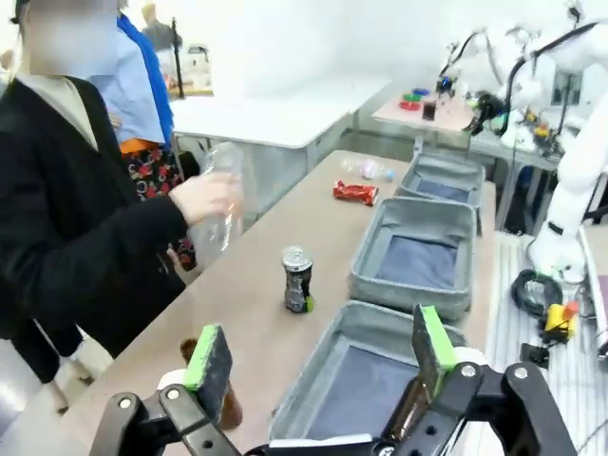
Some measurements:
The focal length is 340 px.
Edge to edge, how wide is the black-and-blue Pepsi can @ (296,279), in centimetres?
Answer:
4.1 centimetres
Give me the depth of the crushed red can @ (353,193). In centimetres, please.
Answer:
93.9 centimetres
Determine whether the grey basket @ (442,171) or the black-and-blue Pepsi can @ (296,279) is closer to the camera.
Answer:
the black-and-blue Pepsi can
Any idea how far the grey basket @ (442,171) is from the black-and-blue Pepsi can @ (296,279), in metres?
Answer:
0.688 metres
